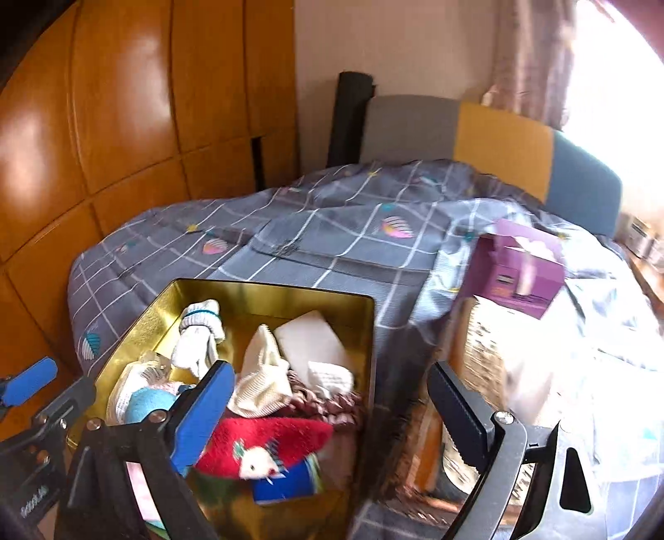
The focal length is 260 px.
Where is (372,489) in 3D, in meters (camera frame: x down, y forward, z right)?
(0.165, 0.161, 0.035)

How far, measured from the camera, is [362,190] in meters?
0.631

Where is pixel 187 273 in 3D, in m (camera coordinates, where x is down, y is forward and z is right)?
(-0.032, 0.419, -0.264)

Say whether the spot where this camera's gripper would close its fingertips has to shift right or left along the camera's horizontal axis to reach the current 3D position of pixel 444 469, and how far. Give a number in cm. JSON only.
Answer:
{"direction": "right", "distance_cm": 5.6}

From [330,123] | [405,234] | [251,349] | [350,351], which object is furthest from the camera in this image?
[330,123]

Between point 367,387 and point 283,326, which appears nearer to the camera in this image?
point 367,387

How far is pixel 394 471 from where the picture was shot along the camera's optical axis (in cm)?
13.5

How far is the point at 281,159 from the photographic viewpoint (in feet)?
4.019

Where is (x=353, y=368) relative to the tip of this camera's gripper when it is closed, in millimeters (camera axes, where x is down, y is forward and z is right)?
(41, 116, 22)

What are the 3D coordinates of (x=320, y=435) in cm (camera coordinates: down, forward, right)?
(10.2, 15.9, -0.7)

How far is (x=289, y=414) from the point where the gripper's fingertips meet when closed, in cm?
8.6

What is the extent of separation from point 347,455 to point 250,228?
43.9 cm

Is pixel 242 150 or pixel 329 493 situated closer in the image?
pixel 329 493

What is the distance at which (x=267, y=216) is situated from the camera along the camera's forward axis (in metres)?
0.578

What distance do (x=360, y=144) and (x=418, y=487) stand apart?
1.098 m

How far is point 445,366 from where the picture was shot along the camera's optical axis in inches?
3.68

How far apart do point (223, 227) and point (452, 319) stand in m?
0.505

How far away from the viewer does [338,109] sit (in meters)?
0.965

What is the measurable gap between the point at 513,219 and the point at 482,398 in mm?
651

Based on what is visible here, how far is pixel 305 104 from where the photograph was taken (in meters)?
1.164

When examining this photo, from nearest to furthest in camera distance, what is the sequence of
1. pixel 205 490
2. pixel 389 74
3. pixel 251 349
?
pixel 205 490, pixel 251 349, pixel 389 74

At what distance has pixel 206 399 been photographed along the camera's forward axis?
0.080 metres

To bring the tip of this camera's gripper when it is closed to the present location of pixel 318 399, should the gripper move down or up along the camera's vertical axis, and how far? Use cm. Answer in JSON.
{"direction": "down", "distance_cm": 5.2}

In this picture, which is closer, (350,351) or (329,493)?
(329,493)

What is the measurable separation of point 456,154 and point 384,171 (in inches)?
12.95

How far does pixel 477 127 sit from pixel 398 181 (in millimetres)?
445

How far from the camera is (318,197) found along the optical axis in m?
0.605
